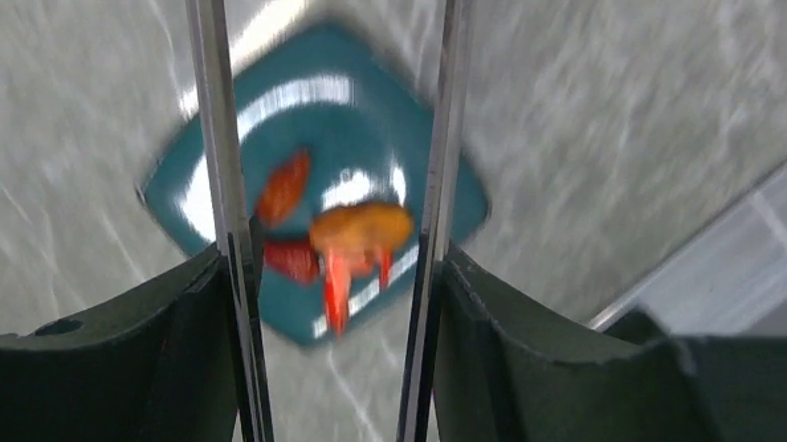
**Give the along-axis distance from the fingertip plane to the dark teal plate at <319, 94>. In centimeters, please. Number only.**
16

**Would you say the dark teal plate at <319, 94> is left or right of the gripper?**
left

